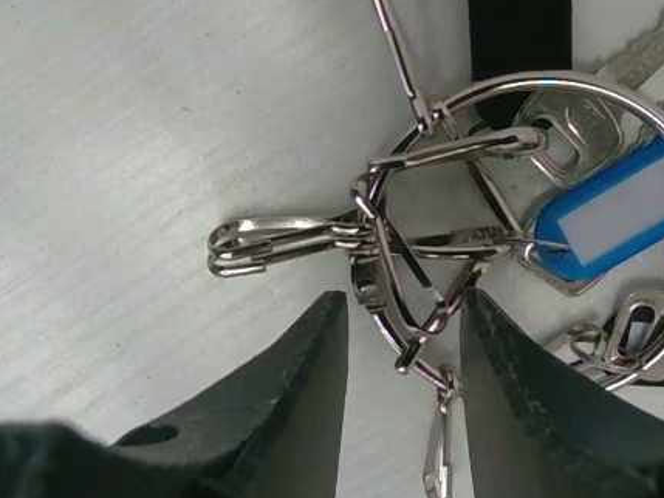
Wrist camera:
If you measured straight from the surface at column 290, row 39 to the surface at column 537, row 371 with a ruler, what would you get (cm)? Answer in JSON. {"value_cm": 9.0}
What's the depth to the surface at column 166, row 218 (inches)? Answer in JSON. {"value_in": 6.4}
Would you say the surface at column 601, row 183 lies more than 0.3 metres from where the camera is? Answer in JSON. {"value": false}
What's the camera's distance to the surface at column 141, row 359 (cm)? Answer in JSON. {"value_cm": 17.5}
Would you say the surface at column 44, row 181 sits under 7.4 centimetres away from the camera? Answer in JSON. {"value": false}
